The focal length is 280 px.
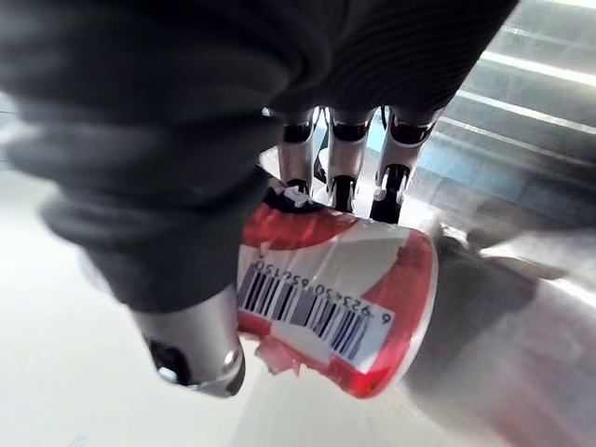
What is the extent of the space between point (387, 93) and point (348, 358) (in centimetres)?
8.4

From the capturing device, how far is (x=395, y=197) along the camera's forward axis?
146 millimetres

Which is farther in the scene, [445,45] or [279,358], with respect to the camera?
[279,358]

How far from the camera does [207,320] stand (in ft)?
0.229

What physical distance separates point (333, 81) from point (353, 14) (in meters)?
0.022

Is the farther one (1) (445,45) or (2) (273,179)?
(2) (273,179)

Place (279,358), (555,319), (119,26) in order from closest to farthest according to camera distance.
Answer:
(119,26), (279,358), (555,319)

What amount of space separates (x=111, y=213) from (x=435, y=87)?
91 mm

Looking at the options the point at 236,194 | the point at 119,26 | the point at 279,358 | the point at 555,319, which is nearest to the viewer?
the point at 119,26

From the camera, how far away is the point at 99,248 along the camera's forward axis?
0.180ft

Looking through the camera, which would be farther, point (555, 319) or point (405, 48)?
point (555, 319)

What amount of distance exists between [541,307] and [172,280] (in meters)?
0.255

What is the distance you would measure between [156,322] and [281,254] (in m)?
0.048

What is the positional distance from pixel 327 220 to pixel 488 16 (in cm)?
7.0

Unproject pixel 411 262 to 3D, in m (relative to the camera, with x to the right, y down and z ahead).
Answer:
(0.041, 0.009, 0.095)

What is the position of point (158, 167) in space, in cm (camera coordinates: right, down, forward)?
(-2.2, -1.1, 4.8)

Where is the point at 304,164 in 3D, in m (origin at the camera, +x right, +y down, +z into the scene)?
(0.007, -0.038, 0.154)

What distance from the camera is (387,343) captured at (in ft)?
0.291

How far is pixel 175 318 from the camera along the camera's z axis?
0.217 ft

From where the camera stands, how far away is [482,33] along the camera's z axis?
66 millimetres

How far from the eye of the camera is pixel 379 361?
8.9cm

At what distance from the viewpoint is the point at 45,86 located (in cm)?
4.0

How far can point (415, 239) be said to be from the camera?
0.100 m
